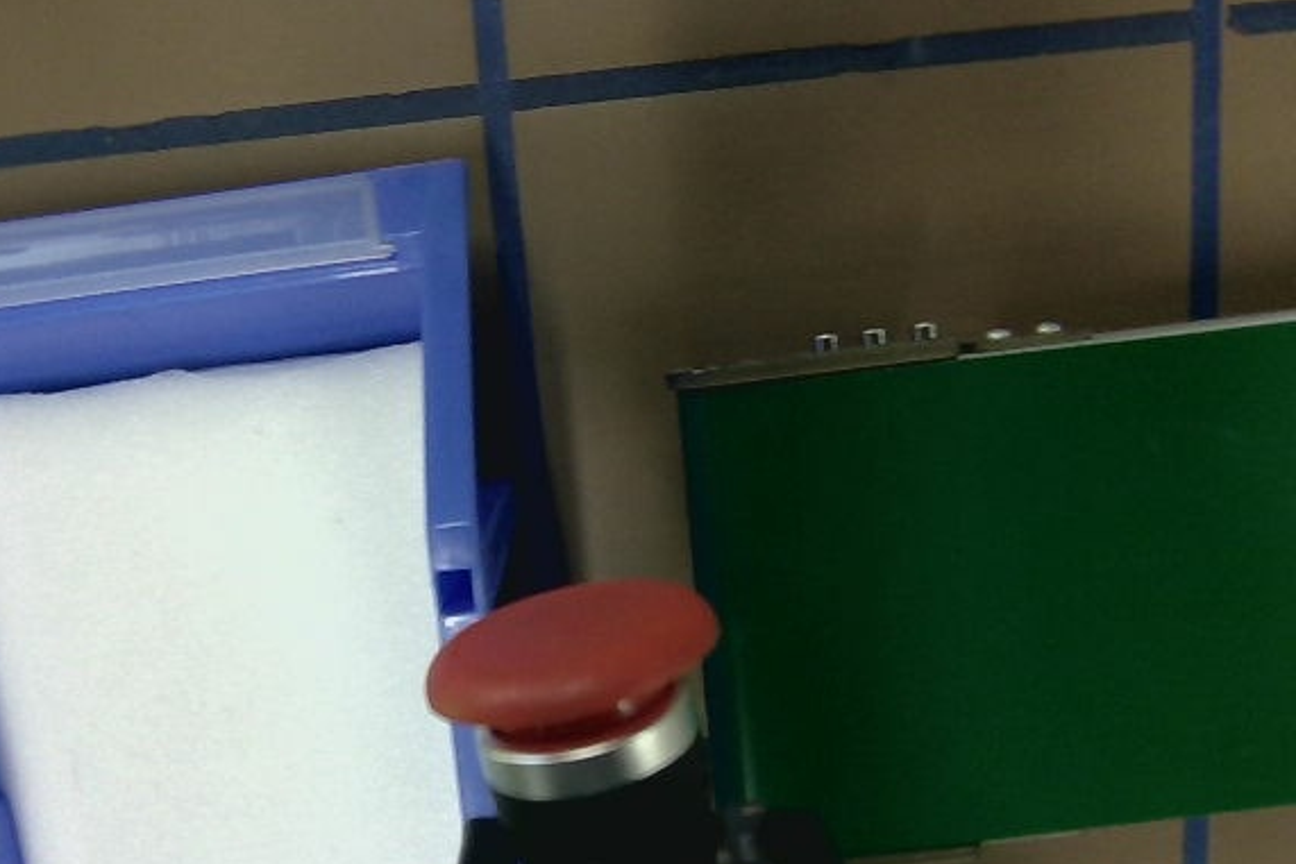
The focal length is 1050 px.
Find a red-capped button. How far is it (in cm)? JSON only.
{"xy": [582, 658], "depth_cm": 14.4}
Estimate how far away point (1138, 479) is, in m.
0.310
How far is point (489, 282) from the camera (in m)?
0.365
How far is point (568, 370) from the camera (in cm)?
37.1
